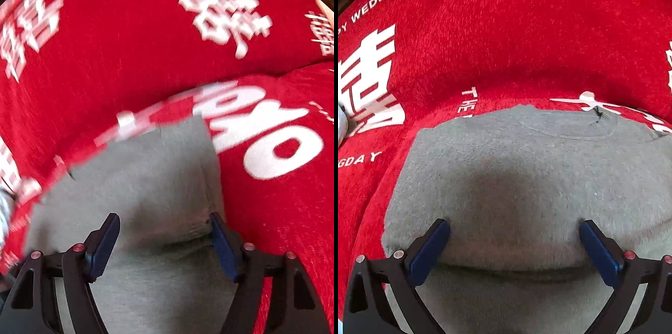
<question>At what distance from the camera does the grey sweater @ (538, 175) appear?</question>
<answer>147 millimeters</answer>
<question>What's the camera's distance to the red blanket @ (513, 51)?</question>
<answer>221 millimeters</answer>
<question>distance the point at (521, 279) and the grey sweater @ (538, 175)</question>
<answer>93 millimeters</answer>
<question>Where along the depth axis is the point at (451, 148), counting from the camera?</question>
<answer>177 millimeters</answer>
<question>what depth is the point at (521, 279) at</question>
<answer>88 millimeters</answer>
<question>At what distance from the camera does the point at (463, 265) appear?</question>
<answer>94 millimeters</answer>
